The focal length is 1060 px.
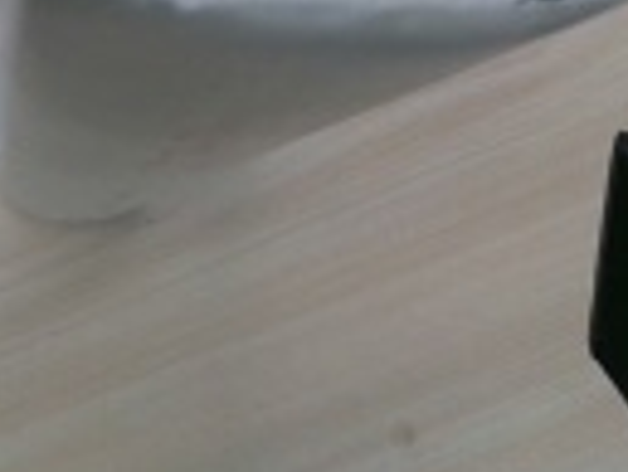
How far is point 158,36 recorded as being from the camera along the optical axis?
0.065 meters

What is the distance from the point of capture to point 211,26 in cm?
6.2

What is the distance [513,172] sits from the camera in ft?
0.972

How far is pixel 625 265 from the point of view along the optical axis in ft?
0.340

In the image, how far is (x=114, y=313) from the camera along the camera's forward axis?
0.261 m

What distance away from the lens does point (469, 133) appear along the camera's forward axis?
0.293m

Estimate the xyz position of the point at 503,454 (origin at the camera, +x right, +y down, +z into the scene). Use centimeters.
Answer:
(4.8, 5.7, 29.3)

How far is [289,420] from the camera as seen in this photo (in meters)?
0.275

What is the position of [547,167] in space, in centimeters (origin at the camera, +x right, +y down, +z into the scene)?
(6.2, -1.9, 30.0)

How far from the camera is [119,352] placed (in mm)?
261

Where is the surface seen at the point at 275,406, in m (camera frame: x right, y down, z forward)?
(-0.011, 0.043, 0.274)

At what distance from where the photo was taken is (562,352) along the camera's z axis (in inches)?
11.77
